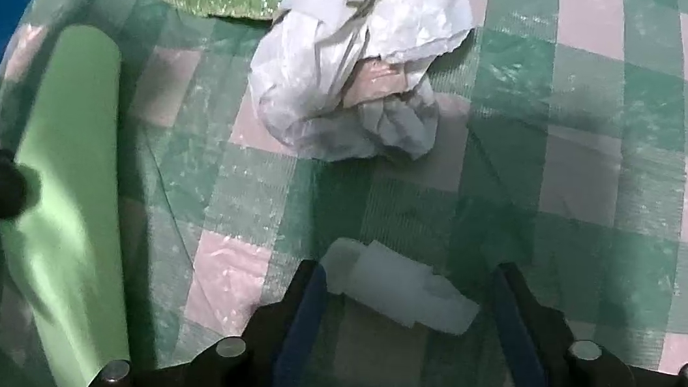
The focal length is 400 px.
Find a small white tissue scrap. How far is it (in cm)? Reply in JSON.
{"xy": [402, 287], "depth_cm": 12.6}
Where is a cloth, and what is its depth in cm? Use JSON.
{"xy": [73, 167], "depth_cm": 11.2}
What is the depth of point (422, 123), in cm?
13.3
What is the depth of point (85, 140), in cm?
11.9
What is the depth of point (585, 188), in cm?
13.3
